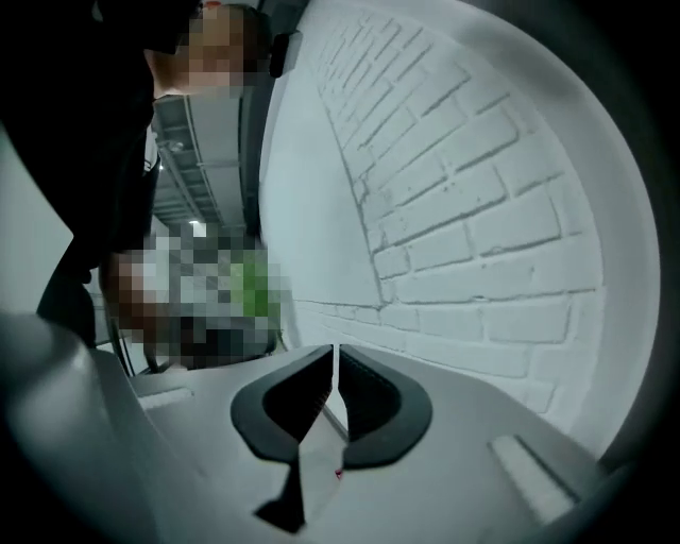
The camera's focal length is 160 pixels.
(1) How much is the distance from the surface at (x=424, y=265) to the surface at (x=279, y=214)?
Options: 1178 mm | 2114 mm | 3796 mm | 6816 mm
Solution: 1178 mm
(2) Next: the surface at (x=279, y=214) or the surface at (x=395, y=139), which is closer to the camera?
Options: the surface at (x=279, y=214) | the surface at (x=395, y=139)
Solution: the surface at (x=395, y=139)
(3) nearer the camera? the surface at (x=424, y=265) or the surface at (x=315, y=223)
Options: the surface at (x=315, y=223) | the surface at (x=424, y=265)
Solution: the surface at (x=424, y=265)
